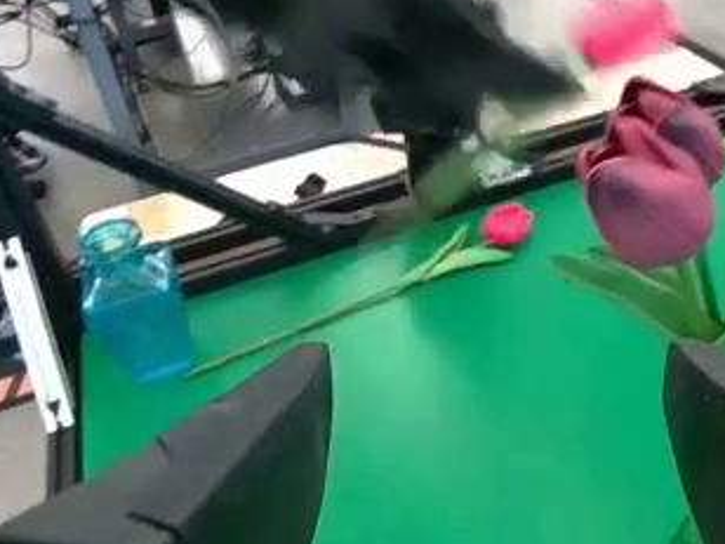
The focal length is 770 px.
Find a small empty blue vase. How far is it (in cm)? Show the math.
Location: (128, 300)
Endpoints: (115, 213), (148, 382)
Size in pixels = √((148 − 115)² + (382 − 213)²) = 172 px
Real size ≈ 13.6 cm
Distance = focal length × real size ÷ size in pixels = 770 × 13.6 ÷ 172 = 60.9 cm
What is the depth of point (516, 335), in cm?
61.2
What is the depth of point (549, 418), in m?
0.54
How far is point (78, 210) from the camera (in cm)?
229.1
